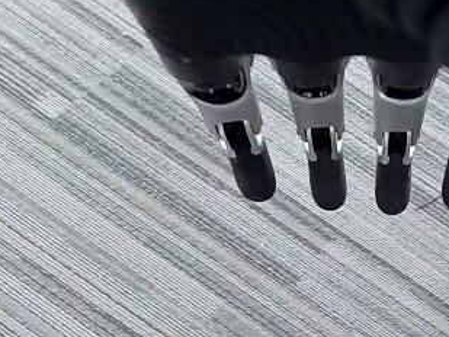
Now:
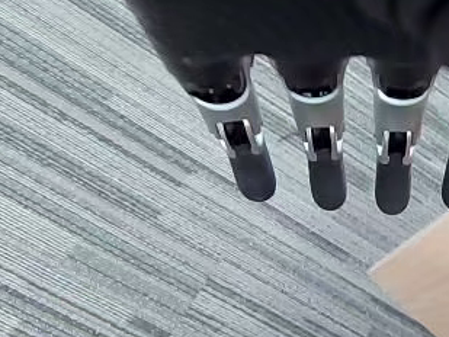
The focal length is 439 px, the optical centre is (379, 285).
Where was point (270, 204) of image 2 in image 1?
[404, 273]
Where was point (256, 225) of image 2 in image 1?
[389, 295]
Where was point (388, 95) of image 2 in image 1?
on the gripper
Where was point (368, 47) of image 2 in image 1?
on the gripper
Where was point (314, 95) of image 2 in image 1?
on the gripper
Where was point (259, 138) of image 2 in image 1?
on the gripper
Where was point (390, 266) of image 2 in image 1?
out of view
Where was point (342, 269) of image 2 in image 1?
out of view
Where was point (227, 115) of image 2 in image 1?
on the gripper
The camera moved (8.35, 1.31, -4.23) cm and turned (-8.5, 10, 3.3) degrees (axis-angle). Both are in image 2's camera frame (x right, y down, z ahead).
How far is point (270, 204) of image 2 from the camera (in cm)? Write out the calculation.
Match in image 1: (404, 273)
Lens distortion: small
Corrected for the turn = (404, 273) rotated by (8.5, -10, -3.3) degrees = (324, 207)
Parallax in x = 324 - 270 = 54 px
Pixels from centre = 324 - 379 = -55 px
Depth = (focal length * move right - pixels from centre * move ahead) / parallax = (439 * 8.35 - (-55) * (-4.23)) / 54 = (3665.65 - 232.65) / 54 = 3433 / 54 = 63.6 cm
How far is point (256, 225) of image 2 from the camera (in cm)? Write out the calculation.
Match in image 1: (389, 295)
Lens distortion: small
Corrected for the turn = (389, 295) rotated by (8.5, -10, -3.3) degrees = (310, 231)
Parallax in x = 310 - 256 = 54 px
Pixels from centre = 310 - 379 = -69 px
Depth = (focal length * move right - pixels from centre * move ahead) / parallax = (439 * 8.35 - (-69) * (-4.23)) / 54 = (3665.65 - 291.87) / 54 = 3373.78 / 54 = 62.5 cm
